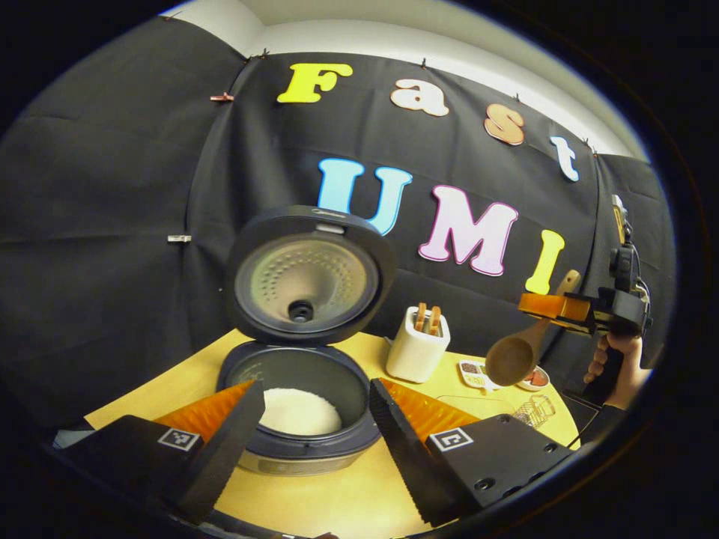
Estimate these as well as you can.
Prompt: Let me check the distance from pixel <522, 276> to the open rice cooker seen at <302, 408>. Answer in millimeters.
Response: roughly 959 millimeters

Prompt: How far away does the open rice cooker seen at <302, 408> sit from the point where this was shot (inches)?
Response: About 13.6 inches.

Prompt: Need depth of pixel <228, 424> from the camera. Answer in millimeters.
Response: 75 millimeters or so.

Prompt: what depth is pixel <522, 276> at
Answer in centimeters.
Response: Roughly 83.9 centimeters from the viewpoint.

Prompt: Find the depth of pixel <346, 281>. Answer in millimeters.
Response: It's about 344 millimeters away.

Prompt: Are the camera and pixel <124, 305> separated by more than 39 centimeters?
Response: yes

